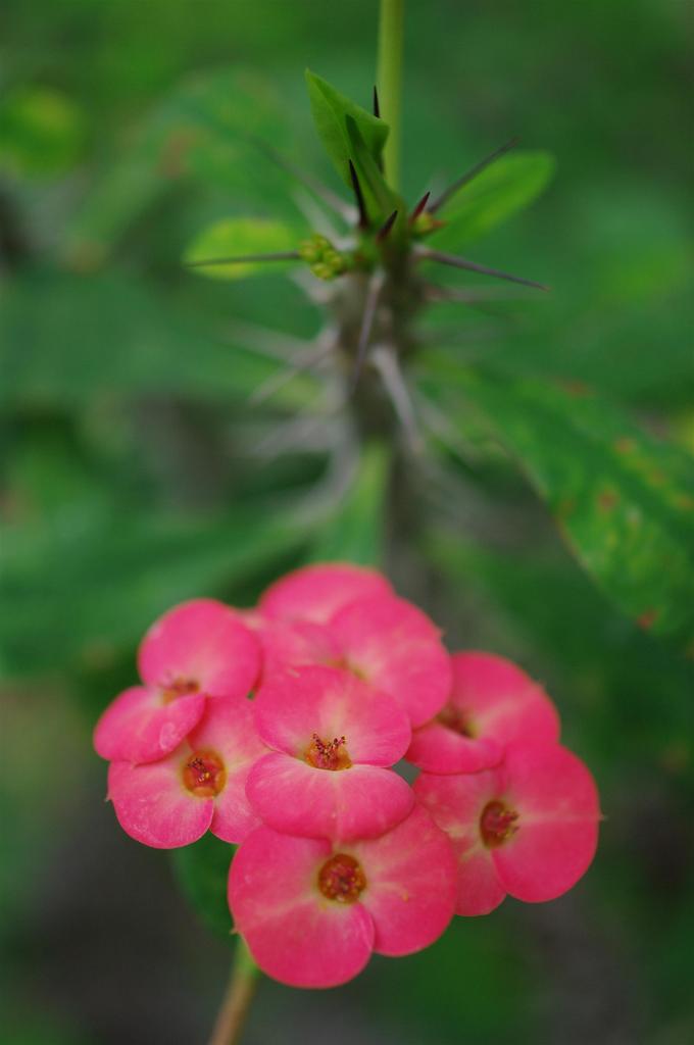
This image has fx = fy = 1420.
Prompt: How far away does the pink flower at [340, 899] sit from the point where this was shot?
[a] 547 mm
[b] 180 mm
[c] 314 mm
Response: b

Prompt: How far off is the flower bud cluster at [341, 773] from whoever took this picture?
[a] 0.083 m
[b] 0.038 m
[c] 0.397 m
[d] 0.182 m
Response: d

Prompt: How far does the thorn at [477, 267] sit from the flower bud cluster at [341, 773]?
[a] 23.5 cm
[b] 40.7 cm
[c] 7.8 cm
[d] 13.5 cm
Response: c

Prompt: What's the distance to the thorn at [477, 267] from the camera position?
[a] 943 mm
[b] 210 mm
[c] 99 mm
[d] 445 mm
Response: b

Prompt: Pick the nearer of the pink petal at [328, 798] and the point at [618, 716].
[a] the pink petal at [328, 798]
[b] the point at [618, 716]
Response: a

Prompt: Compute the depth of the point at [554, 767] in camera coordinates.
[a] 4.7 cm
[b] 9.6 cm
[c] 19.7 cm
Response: c

